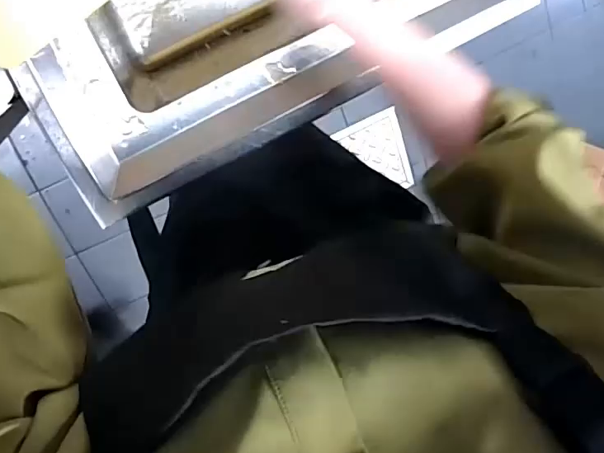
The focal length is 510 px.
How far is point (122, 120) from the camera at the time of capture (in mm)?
414

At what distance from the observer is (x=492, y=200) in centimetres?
30.6

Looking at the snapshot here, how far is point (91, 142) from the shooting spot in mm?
408

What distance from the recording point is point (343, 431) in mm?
205

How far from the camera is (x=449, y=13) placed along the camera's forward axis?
1.444 feet

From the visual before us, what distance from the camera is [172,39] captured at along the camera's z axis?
25.75 inches
